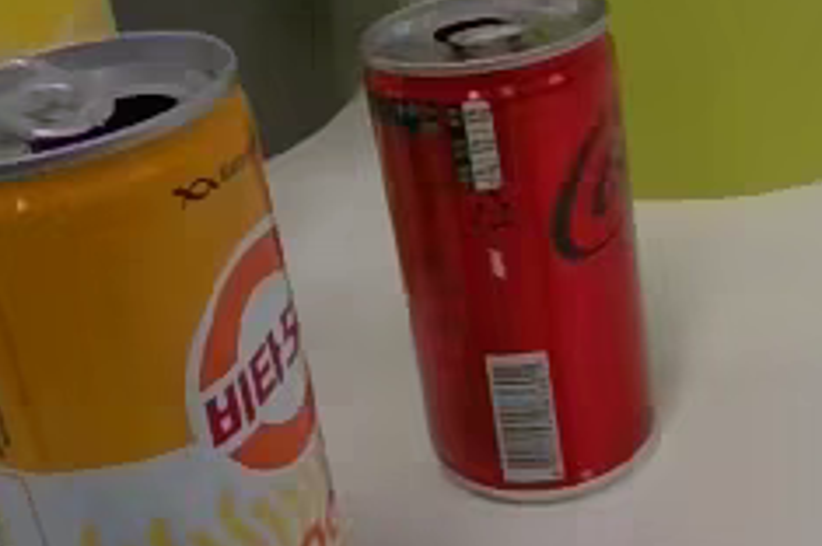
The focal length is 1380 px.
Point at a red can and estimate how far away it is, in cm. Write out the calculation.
Location: (501, 148)
Endpoints: (400, 260), (632, 224)
Size in the image = √((632 − 400)² + (260 − 224)²) = 235 px
Actual size ≈ 4.9 cm
Depth = focal length × actual size / size in the image = 1380 × 4.9 / 235 = 28.8 cm
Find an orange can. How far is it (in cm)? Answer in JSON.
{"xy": [106, 295], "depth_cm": 17.7}
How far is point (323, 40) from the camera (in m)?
0.55
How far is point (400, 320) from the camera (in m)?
0.39
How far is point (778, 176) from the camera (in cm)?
42.8
